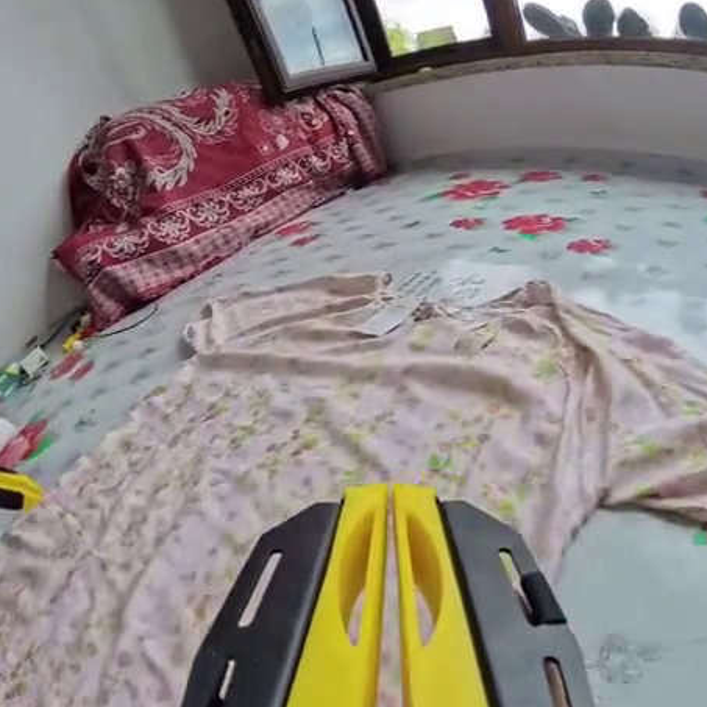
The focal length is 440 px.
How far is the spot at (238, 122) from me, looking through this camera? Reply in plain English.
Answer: Looks like 1369 mm.
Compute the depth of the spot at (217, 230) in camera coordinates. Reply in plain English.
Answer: Depth: 1326 mm.
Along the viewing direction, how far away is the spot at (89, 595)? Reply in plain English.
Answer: 369 mm, roughly.
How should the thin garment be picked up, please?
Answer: Gently, pinching a fold of fabric.
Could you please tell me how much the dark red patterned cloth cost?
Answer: I'm sorry, but the photo can't show what the cloth cost.
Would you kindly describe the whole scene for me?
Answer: A pale pink garment with a small floral print is spread out on a light surface decorated with red flowers. Behind it, a dark red patterned cloth is draped over something by the wall, near an open window with cactus pads visible outside. The black and yellow jaws of a gripper are in the foreground.
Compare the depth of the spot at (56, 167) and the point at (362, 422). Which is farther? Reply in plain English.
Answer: It's the spot at (56, 167).
